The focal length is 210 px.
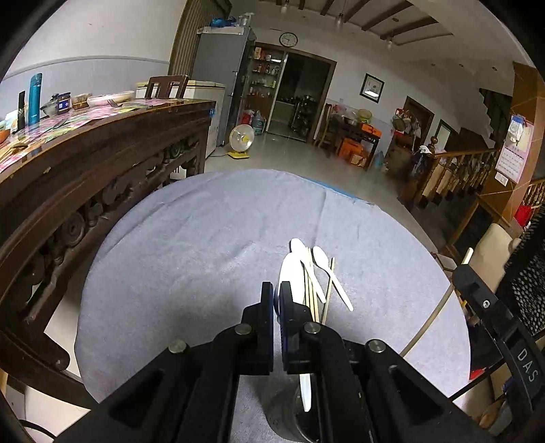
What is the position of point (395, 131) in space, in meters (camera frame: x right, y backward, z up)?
(2.894, -3.826, 2.407)

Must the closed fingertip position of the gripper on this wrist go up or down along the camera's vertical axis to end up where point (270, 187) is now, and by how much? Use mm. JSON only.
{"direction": "up", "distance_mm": 174}

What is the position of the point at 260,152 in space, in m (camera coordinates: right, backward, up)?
(-0.170, -3.094, 1.284)

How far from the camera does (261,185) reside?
24.47 inches

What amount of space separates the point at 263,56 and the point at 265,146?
2.104 meters

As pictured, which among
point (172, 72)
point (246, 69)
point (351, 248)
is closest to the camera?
point (351, 248)

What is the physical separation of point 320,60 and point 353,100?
1150 mm

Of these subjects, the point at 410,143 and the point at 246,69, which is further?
the point at 410,143

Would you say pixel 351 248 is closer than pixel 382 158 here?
Yes

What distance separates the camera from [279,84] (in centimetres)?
358.5

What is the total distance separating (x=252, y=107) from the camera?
12.371ft

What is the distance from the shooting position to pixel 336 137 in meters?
3.948

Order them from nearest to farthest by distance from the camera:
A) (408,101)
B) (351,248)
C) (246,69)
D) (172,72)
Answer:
(351,248) → (172,72) → (246,69) → (408,101)

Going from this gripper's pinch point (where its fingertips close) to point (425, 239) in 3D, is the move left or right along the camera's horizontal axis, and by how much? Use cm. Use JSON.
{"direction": "right", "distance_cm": 210.0}

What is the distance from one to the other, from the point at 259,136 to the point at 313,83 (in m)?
1.857

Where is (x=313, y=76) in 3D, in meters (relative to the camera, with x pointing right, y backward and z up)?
(0.925, -3.574, 3.477)

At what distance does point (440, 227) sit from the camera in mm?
2316

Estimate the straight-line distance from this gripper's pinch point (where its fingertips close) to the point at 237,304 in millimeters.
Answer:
204

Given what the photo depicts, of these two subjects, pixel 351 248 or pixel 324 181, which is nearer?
pixel 351 248

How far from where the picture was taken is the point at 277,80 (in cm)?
349.7

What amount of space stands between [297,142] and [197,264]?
435.5 cm

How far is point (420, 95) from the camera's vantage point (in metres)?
3.106

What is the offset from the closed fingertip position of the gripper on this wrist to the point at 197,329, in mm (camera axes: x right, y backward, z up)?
(-107, -136, -102)

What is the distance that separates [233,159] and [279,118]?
2639mm

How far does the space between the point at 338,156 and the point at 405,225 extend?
2.263m

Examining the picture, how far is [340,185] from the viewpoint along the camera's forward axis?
2.836 meters

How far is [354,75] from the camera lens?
323.9 cm
